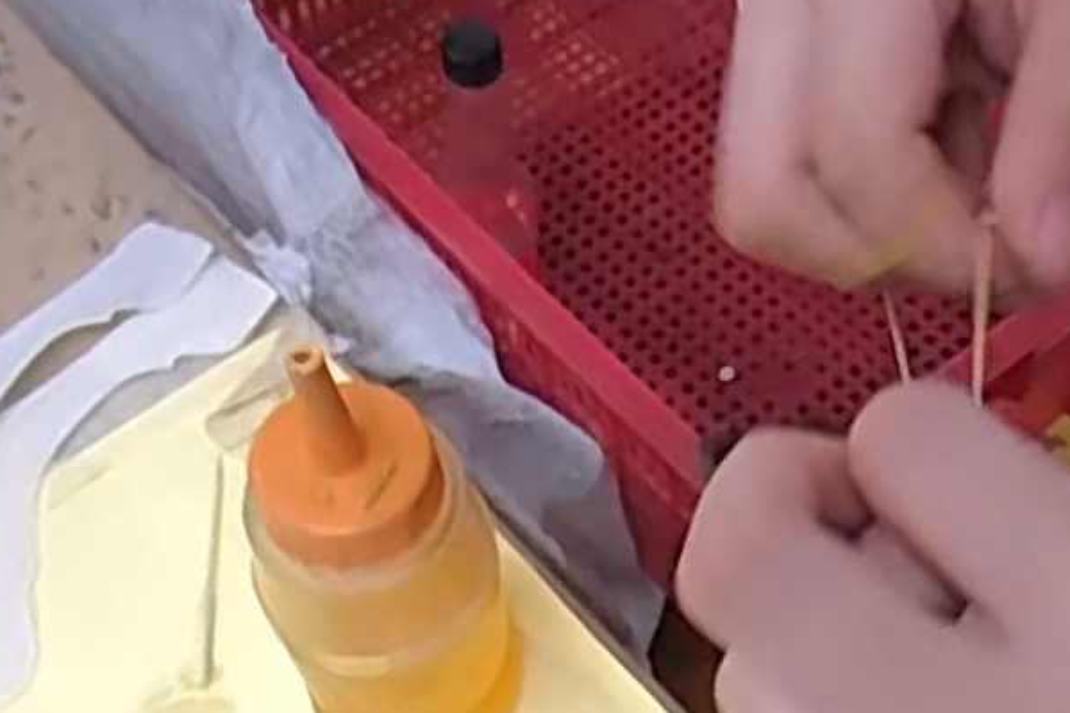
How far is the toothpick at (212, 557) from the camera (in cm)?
37.3
